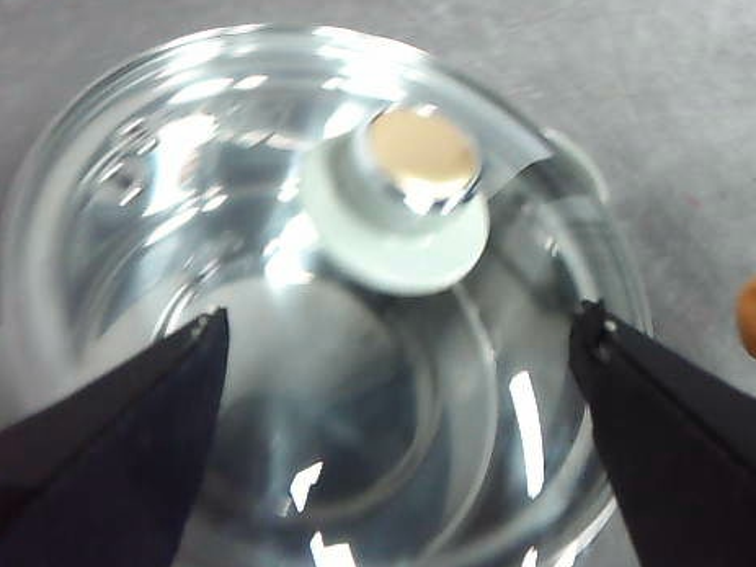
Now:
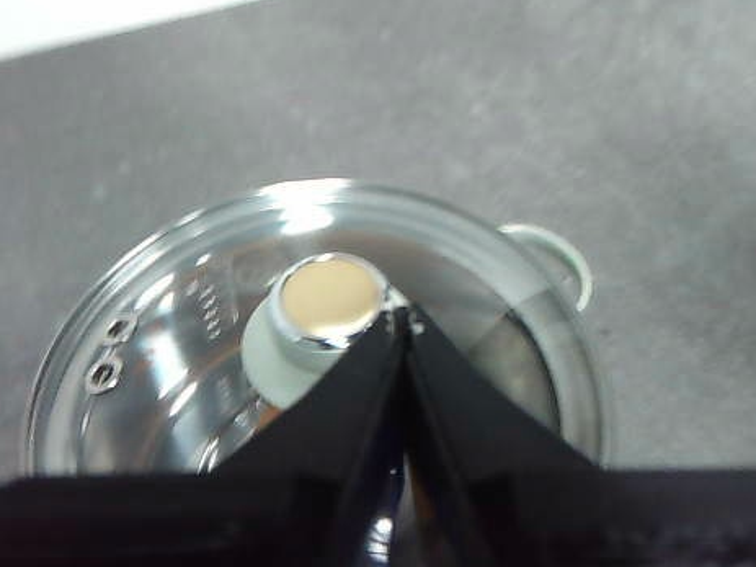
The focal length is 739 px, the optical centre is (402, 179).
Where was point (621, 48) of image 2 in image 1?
out of view
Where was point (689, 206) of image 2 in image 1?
[633, 147]
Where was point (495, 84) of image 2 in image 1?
out of view
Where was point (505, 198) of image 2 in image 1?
hidden
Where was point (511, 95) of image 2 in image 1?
[475, 3]
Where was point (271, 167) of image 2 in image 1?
[222, 17]
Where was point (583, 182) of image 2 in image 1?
[540, 104]
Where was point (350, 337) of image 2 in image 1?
[445, 194]
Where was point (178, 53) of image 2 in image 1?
out of view
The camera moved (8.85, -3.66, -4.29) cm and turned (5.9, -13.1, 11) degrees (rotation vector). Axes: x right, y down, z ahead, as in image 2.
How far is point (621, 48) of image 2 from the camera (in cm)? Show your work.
Match in image 1: out of view, so can't triangulate
Estimated depth ≈ 75.1 cm
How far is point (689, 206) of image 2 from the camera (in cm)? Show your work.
Match in image 1: (633, 147)
Lens distortion: small
With the camera's turn undone = (633, 147) rotated by (-5.9, 13.1, -11) degrees = (830, 158)
Shift in x = 830 − 689 = 141 px
Pixels from centre = 830 − 402 = 428 px
Depth = (focal length × move right − pixels from centre × move ahead) ÷ shift = (739 × 8.85 − 428 × (-4.29)) ÷ 141 = (6540.15 − (-1836.12)) ÷ 141 = 8376.27 ÷ 141 = 59.4 cm
